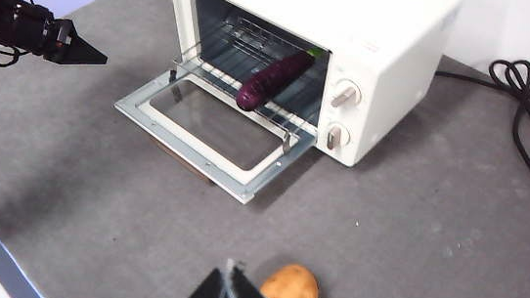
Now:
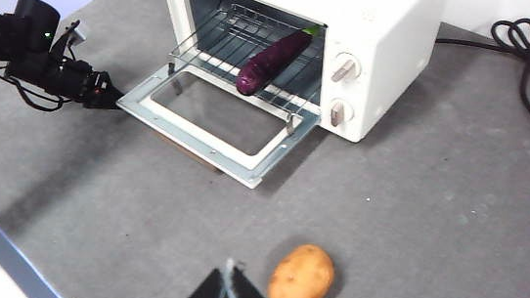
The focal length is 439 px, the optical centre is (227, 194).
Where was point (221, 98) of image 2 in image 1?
[220, 109]
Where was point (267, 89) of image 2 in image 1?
[267, 106]
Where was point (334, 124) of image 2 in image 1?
[330, 147]
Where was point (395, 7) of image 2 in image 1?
[400, 39]
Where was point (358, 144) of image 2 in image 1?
[351, 168]
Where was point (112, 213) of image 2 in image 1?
[102, 215]
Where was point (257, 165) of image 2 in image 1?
[251, 181]
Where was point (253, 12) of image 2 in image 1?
[259, 28]
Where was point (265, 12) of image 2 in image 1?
[270, 29]
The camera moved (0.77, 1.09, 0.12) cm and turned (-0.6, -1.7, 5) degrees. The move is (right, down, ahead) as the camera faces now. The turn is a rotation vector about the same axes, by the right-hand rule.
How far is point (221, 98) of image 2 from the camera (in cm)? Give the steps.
Same point in image 1: (220, 109)
Lens distortion: small
With the camera's turn undone = (220, 109) rotated by (0.6, 1.7, -5) degrees = (225, 105)
Shift in y = 105 - 98 = 7 px, too small to triangulate
Depth by eye ≈ 75.4 cm
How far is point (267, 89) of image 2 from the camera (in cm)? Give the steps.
Same point in image 1: (267, 106)
Lens distortion: small
With the camera's turn undone = (267, 106) rotated by (0.6, 1.7, -5) degrees = (272, 97)
Shift in y = 97 - 89 = 8 px, too small to triangulate
Depth by eye ≈ 70.0 cm
